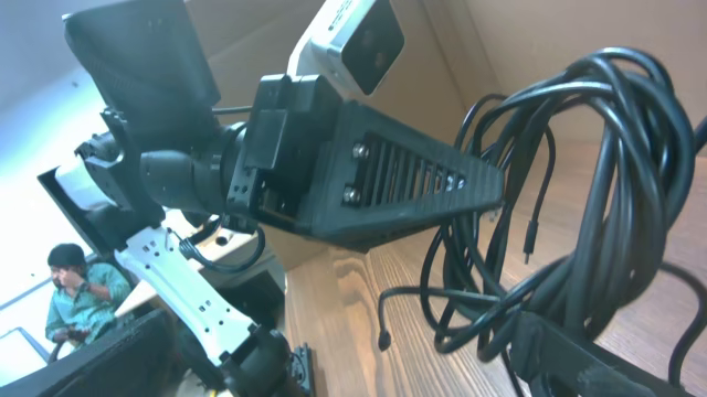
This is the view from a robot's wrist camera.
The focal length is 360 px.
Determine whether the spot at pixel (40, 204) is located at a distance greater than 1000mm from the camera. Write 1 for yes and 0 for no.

1

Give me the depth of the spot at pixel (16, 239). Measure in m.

2.227m

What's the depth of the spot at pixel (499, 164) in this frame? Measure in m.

0.158m

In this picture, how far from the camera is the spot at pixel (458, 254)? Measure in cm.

15.0cm

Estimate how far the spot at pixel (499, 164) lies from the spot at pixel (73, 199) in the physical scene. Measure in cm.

42.0cm

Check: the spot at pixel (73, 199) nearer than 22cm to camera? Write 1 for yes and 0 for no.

0

